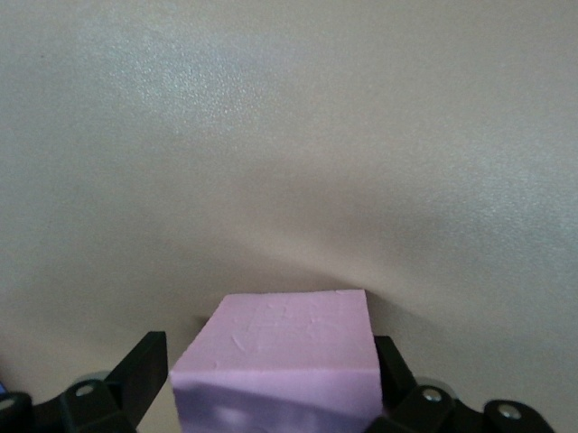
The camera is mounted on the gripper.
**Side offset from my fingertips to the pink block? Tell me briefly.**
About 0.7 cm to the right.

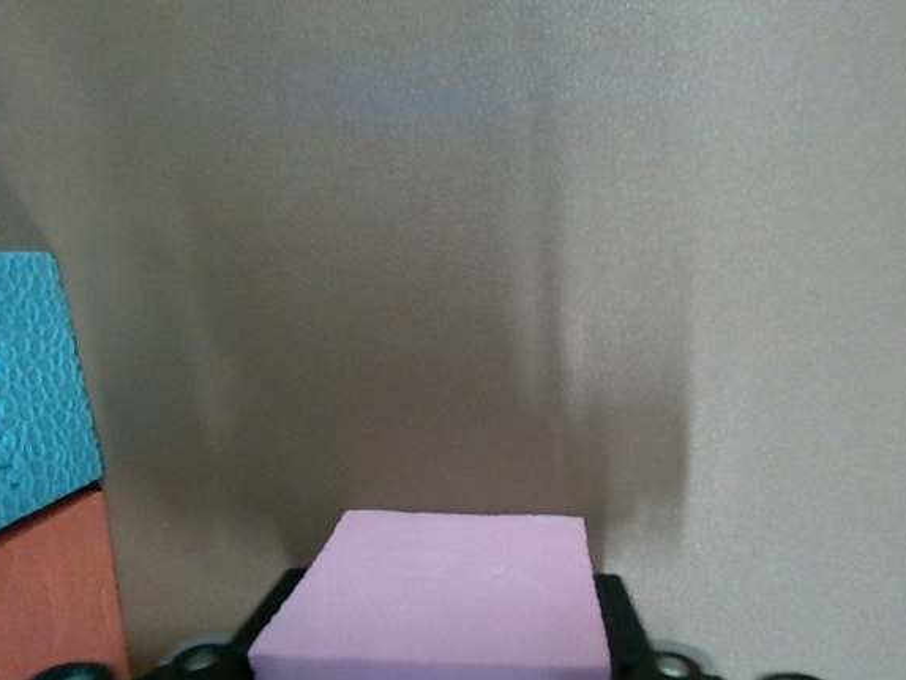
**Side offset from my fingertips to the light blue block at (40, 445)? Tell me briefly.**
About 9.5 cm to the left.

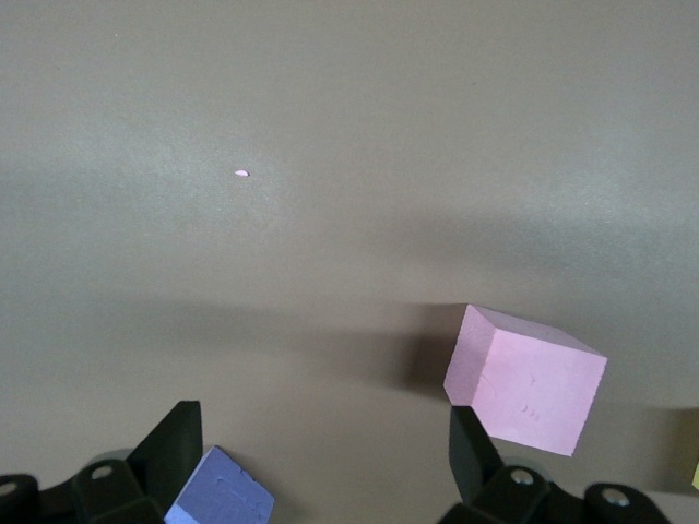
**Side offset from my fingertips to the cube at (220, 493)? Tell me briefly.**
About 7.4 cm to the left.

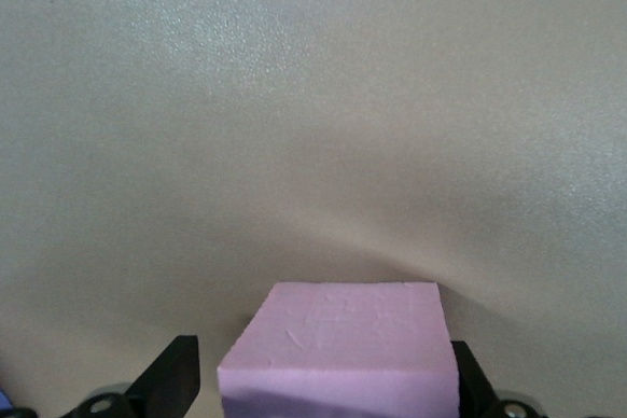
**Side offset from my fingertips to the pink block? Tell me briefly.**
About 0.9 cm to the right.

